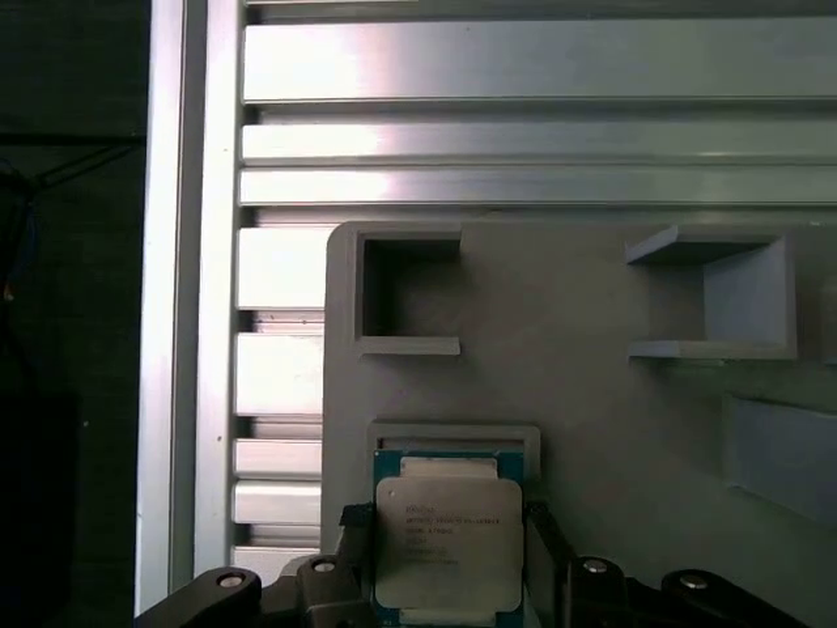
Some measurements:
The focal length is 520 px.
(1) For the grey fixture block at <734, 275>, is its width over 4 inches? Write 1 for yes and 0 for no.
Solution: 0
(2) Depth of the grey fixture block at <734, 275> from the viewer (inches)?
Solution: 6.4
